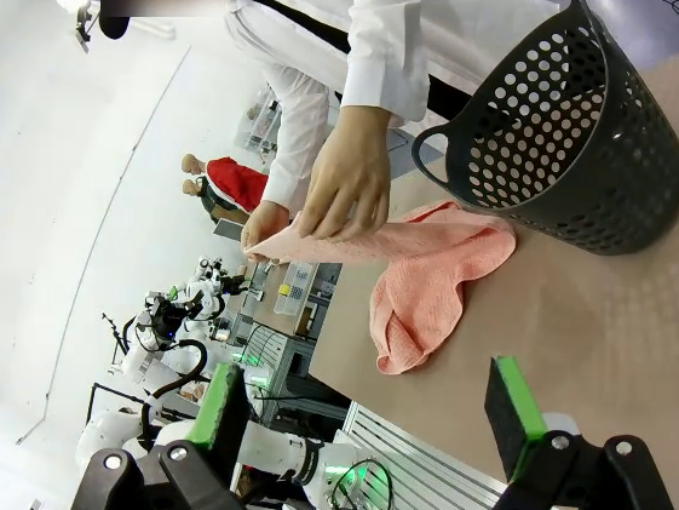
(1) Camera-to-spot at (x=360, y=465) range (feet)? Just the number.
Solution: 3.4
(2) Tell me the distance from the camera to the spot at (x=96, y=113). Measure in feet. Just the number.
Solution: 12.1
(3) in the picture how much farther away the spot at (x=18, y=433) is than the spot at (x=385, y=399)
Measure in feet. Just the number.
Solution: 7.8
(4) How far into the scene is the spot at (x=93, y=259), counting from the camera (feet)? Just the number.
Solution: 12.1
